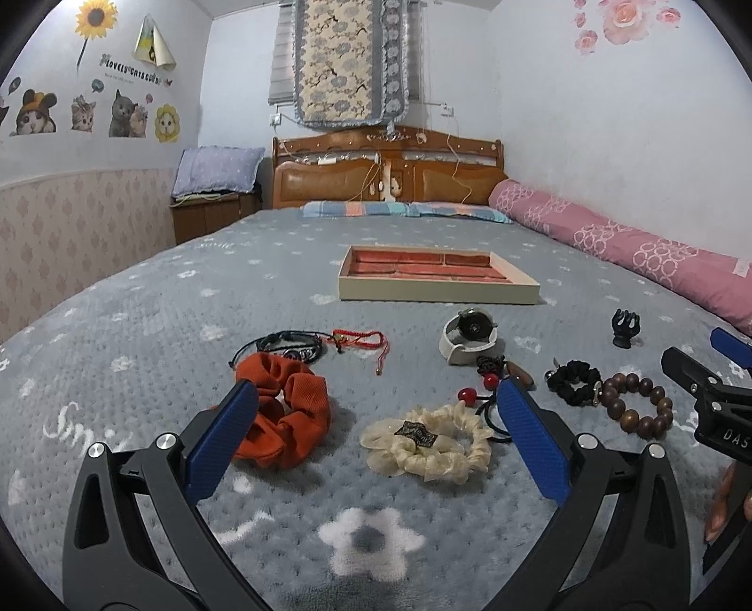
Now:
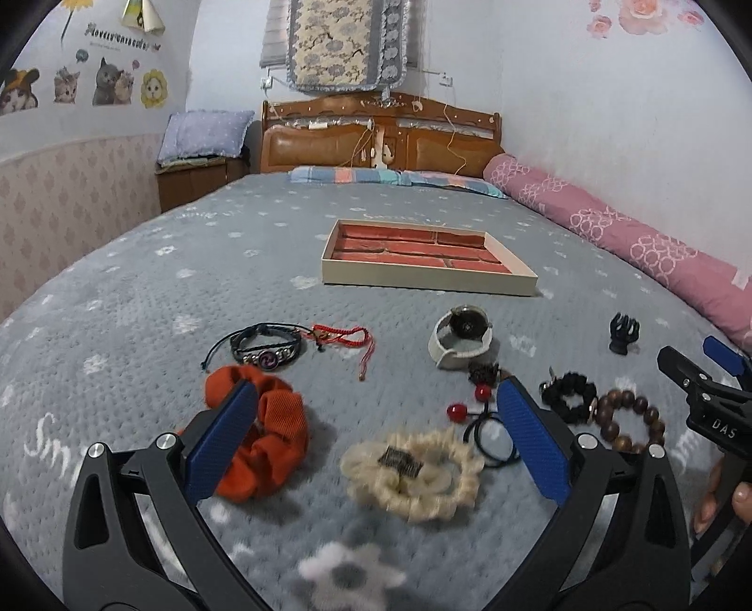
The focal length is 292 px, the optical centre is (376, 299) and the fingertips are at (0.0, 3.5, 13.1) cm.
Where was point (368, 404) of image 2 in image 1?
[384, 394]
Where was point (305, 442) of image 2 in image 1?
[327, 421]
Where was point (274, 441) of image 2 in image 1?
[299, 416]
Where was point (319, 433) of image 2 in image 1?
[340, 417]
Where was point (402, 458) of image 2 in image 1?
[418, 429]
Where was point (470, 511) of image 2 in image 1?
[484, 476]
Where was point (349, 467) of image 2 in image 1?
[369, 441]
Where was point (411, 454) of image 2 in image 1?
[425, 426]
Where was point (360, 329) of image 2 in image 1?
[376, 332]
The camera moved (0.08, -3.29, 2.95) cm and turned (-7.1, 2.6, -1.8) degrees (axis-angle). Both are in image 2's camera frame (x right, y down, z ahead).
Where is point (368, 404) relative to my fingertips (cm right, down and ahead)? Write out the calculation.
In image 1: (384, 394)
Lens distortion: small
Corrected for the turn = (384, 394) rotated by (7.1, -2.6, 1.8) degrees = (368, 355)
Parallax in y = 355 - 404 = -49 px
Pixels from centre = 355 - 299 = 56 px
Depth = (focal length * move down - pixels from centre * move ahead) / parallax = (292 * (-3.29) - 56 * 2.95) / (-49) = (-960.68 - 165.2) / (-49) = -1125.88 / (-49) = 23.0 cm
Right of the camera ~ -0.7 cm
Down from the camera ~ 8.8 cm
From the fingertips = (right, down, depth) - fingertips = (-0.7, 8.8, 23.0) - (0.0, 3.5, 13.1) = (-0.7, 5.3, 9.9) cm
Is that point where the fingertips would close? no
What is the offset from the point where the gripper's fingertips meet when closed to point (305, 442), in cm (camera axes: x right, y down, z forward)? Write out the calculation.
In image 1: (327, 421)
Lens distortion: too large to triangulate
Depth ~ 16.7 cm
Right of the camera ~ -4.6 cm
Down from the camera ~ 9.2 cm
From the fingertips = (right, down, depth) - fingertips = (-4.6, 9.2, 16.7) - (0.0, 3.5, 13.1) = (-4.6, 5.7, 3.6) cm
Is that point where the fingertips would close? no
